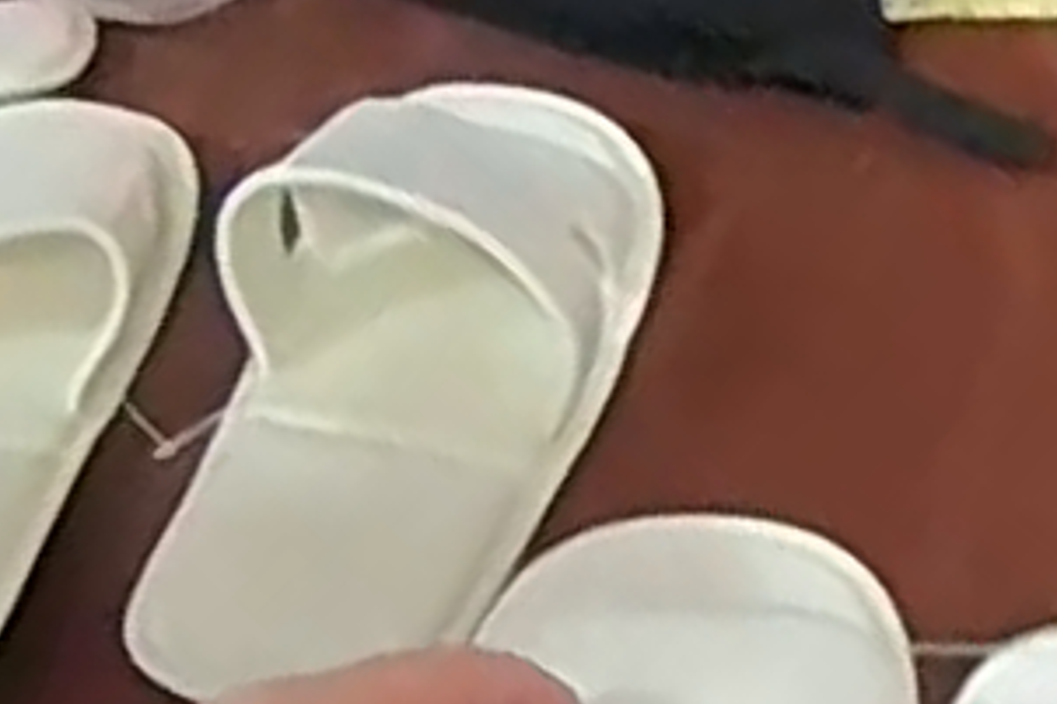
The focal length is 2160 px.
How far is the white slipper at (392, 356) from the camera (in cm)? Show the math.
Opposite edges: (476, 83), (338, 667)
Actual size parallel to the image plane ≈ 17.4 cm
Apparent size = √((476 - 338)² + (667 - 83)²) = 600 px
Depth = focal length · actual size / apparent size = 2160 · 17.4 / 600 = 62.6 cm
